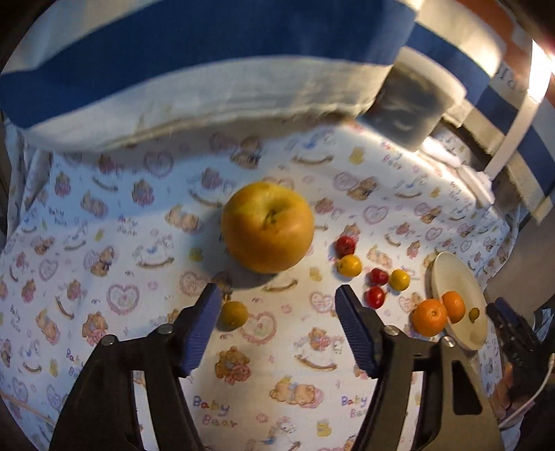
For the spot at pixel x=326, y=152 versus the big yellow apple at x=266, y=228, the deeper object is the spot at pixel x=326, y=152.
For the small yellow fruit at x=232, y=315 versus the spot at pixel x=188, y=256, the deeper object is the spot at pixel x=188, y=256.
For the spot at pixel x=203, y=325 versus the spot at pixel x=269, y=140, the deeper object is the spot at pixel x=269, y=140.
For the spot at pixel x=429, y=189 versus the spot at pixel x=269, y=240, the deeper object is the spot at pixel x=429, y=189.
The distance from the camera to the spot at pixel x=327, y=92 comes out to 121 mm.
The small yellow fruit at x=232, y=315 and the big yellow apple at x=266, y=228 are 76 mm apart.
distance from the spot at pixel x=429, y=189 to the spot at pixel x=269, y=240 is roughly 211 mm
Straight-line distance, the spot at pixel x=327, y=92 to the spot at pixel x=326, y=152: 71 mm.
